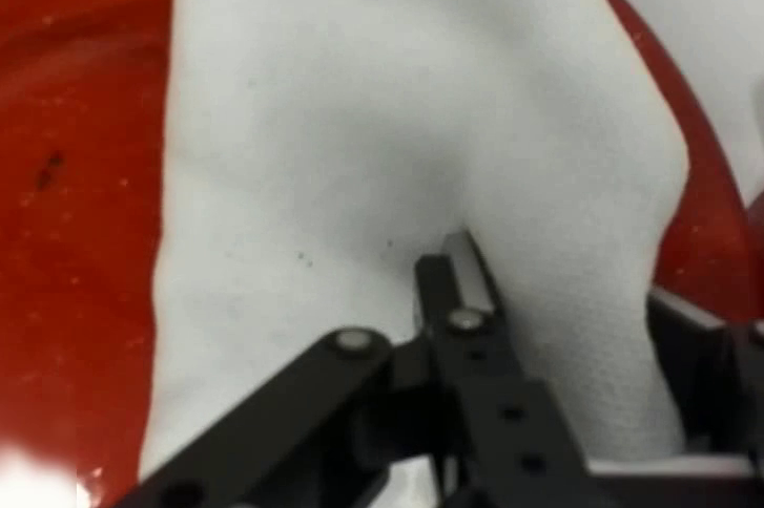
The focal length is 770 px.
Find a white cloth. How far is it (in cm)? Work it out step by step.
Location: (413, 93)
Endpoints: (165, 164), (684, 174)
Size in pixels = √((684 − 165)² + (174 − 164)²) = 519 px
Real size ≈ 10.6 cm
Depth = focal length × real size / size in pixels = 770 × 10.6 / 519 = 15.7 cm
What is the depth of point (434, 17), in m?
0.153
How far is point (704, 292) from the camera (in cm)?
18.7
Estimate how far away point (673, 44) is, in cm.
21.4
